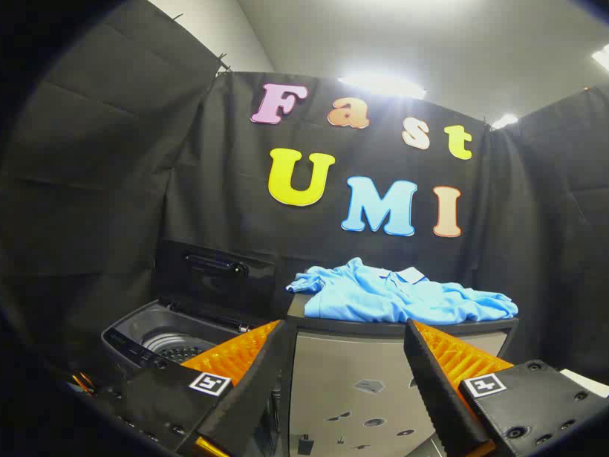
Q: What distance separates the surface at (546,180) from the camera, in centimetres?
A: 62.8
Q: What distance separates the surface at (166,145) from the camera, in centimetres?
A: 100.9
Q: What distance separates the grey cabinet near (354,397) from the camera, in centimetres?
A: 28.4
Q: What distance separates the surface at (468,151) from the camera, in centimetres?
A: 109.2
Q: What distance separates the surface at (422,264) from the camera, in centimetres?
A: 107.8
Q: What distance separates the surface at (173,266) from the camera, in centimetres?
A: 61.7
